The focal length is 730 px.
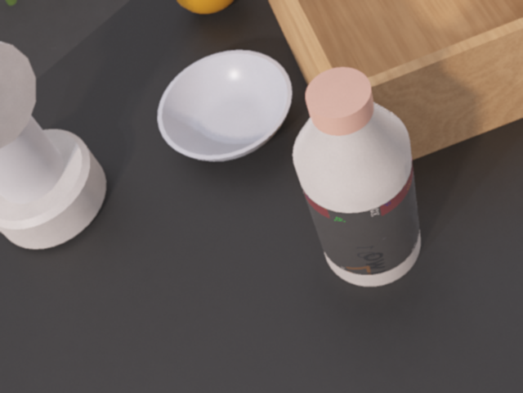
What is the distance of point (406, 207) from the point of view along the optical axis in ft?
1.246

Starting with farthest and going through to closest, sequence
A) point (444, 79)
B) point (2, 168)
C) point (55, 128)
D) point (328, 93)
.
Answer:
point (55, 128), point (2, 168), point (444, 79), point (328, 93)

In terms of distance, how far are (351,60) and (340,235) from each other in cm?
18.5

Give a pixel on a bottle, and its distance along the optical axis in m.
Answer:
[358, 180], 0.346 m

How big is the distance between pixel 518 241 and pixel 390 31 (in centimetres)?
19.1

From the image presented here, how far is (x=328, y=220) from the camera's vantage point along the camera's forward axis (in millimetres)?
378

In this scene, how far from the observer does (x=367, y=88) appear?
0.328m

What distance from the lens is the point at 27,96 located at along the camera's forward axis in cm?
42.7

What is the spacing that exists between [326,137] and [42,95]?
32.8 centimetres

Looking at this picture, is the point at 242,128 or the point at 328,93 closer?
the point at 328,93

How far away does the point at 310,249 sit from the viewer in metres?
0.454

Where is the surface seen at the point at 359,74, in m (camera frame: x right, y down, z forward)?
(0.045, -0.056, 0.333)

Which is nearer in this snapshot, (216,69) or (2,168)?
(2,168)

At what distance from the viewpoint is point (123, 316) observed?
0.459 m

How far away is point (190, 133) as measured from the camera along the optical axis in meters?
0.520

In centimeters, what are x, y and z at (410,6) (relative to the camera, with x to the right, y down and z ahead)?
(11.1, -14.1, 54.1)

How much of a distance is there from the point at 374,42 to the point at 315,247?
0.558 ft

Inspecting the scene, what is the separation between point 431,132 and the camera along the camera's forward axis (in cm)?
45.4
